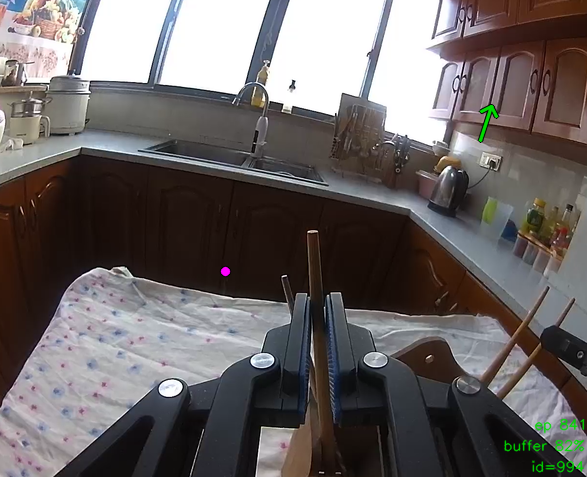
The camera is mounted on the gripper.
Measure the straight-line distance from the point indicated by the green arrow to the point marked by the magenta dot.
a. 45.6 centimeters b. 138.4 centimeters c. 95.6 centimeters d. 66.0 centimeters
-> b. 138.4 centimeters
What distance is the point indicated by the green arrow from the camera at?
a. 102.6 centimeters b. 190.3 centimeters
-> a. 102.6 centimeters
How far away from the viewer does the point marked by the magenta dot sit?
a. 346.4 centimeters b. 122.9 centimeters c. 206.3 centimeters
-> b. 122.9 centimeters
